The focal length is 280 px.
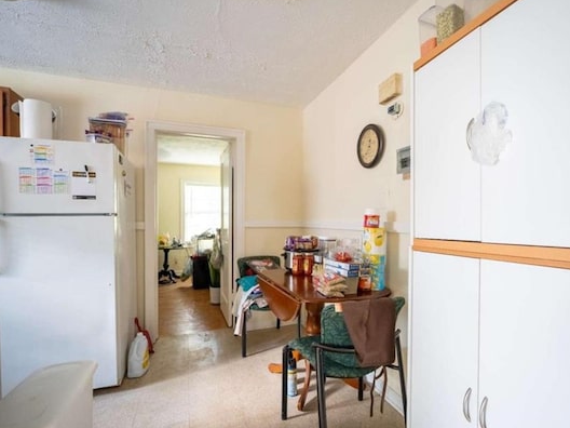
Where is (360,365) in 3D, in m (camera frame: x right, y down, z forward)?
(0.39, 0.78, 1.47)

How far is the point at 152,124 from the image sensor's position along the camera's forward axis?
113 inches

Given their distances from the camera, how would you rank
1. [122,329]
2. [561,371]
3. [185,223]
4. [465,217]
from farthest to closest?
[185,223] → [122,329] → [465,217] → [561,371]

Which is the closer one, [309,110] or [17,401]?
[17,401]

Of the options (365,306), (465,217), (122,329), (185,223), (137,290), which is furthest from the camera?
(185,223)

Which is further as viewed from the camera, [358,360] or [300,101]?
[300,101]

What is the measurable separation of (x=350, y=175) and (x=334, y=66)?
95 cm

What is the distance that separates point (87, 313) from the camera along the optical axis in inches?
78.6

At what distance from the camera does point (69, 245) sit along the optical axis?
196cm

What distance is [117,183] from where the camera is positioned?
2.11 metres

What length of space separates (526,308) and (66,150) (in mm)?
2557

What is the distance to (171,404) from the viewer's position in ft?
6.29

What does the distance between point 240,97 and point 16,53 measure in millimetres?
1823

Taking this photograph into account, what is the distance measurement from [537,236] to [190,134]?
117 inches

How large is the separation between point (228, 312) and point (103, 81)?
2.71m

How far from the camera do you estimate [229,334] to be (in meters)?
3.08

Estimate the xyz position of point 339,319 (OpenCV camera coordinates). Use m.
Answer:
(0.28, 0.54, 1.46)

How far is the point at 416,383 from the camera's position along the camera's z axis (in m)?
1.18

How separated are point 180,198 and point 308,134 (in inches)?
155

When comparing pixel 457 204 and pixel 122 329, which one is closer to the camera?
pixel 457 204

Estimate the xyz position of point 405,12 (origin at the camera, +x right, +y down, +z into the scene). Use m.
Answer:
(0.75, -1.26, 1.72)

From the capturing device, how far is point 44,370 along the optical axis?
882mm

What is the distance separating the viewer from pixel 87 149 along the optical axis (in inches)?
78.9
